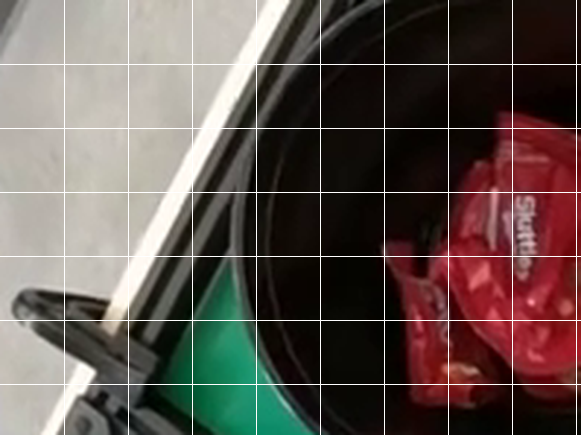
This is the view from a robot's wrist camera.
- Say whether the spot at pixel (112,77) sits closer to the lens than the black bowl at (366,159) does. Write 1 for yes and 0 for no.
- 0
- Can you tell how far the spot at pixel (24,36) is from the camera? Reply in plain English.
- 1645 mm, roughly.
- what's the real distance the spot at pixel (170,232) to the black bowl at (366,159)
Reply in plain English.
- approx 126 mm
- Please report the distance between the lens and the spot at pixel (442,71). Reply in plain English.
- It's about 310 mm away.
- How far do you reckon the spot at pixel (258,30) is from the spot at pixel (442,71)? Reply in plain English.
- Approximately 136 mm.
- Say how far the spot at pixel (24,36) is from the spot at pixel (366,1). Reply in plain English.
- The distance is about 1461 mm.
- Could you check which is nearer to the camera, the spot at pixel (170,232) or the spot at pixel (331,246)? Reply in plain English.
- The closer one is the spot at pixel (331,246).
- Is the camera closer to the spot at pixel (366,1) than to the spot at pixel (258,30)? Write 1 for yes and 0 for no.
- 1
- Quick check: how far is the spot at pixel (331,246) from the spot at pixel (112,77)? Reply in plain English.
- Approximately 1278 mm.
